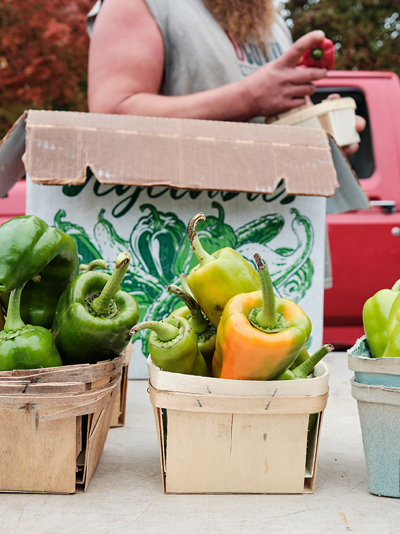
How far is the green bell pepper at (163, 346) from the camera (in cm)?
88.5
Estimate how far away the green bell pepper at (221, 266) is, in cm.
92.3
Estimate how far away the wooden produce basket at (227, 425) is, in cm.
88.5
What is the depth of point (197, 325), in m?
0.940
